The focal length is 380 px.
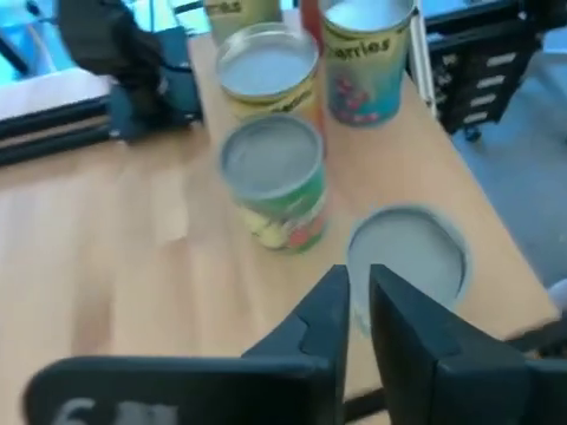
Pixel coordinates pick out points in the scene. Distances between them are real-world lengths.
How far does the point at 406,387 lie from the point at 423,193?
0.25m

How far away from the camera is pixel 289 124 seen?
0.806 ft

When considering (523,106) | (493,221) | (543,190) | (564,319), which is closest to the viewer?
(564,319)

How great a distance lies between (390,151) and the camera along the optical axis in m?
0.32

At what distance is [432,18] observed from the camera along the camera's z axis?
58.3cm

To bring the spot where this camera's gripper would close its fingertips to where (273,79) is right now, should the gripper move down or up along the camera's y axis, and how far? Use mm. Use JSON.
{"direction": "up", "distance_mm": 106}

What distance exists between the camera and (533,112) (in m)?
1.45

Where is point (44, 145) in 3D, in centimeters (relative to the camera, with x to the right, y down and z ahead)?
(-34.2, -9.6, 58.2)

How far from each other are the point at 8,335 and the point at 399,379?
20.34 inches

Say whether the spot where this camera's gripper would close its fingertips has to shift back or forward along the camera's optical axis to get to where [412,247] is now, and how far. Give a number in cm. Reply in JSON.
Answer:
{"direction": "forward", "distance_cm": 11.1}

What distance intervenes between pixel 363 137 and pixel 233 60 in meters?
0.13

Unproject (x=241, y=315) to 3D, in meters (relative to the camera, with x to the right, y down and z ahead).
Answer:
(-0.045, 0.114, 0.424)

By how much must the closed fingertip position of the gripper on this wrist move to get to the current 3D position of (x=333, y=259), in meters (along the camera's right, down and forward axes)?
(0.017, 0.015, 0.175)

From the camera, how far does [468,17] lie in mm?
579

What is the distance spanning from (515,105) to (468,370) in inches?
69.89

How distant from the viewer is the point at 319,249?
11.37 inches

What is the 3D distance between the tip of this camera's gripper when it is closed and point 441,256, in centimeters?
12.8

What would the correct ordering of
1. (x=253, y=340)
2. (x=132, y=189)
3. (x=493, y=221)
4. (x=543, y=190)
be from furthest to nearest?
(x=543, y=190)
(x=132, y=189)
(x=253, y=340)
(x=493, y=221)

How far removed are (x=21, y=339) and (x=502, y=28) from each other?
2.514 ft

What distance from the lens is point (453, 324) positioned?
0.07 m

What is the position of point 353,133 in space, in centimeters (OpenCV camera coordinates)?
(6.3, -7.0, 33.8)

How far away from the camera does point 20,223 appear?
1.745ft

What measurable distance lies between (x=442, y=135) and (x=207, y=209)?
302 millimetres

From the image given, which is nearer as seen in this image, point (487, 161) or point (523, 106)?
point (487, 161)

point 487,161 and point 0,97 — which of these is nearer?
point 0,97

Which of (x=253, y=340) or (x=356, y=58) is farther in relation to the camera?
(x=253, y=340)

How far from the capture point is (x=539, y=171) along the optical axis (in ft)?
4.33
